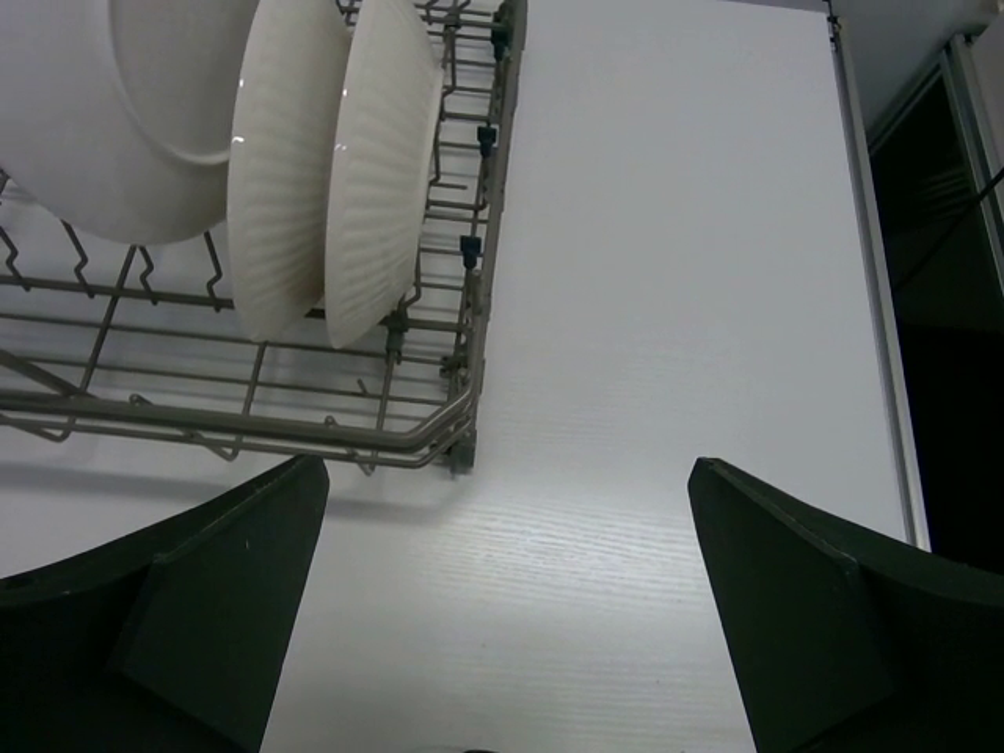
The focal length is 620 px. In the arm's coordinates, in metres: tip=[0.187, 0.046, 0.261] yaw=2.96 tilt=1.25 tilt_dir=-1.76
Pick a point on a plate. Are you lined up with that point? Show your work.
Plate: at (392, 94)
Going straight down, the gripper lands at: (495, 580)
Error right in the picture: about -0.047 m
Error up in the picture: about 0.184 m
Picture right, in the arm's axes = (cos(yaw), sin(yaw)) = (cos(2.96), sin(2.96)) = (-0.984, 0.181)
Picture up, in the arm's axes = (-sin(yaw), cos(yaw)) = (-0.181, -0.984)
Move = error right * picture right + error up * picture up = -0.047 * (-0.984, 0.181) + 0.184 * (-0.181, -0.984) = (0.013, -0.190) m
Goal = tip + move = (0.187, 0.046) + (0.013, -0.190) = (0.200, -0.144) m
Length of the move = sqrt(0.013^2 + (-0.190)^2) = 0.190 m
Lined up (within 0.02 m)? 0.190 >= 0.02, so no
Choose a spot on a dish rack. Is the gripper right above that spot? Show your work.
Dish rack: at (123, 344)
Going straight down, the gripper lands at: (495, 580)
Error right in the picture: about -0.264 m
Error up in the picture: about 0.158 m
Picture right, in the arm's axes = (cos(yaw), sin(yaw)) = (cos(2.96), sin(2.96)) = (-0.984, 0.181)
Picture up, in the arm's axes = (-sin(yaw), cos(yaw)) = (-0.181, -0.984)
Move = error right * picture right + error up * picture up = -0.264 * (-0.984, 0.181) + 0.158 * (-0.181, -0.984) = (0.231, -0.203) m
Goal = tip + move = (0.187, 0.046) + (0.231, -0.203) = (0.418, -0.157) m
Length of the move = sqrt(0.231^2 + (-0.203)^2) = 0.308 m
Lined up (within 0.02 m)? 0.308 >= 0.02, so no
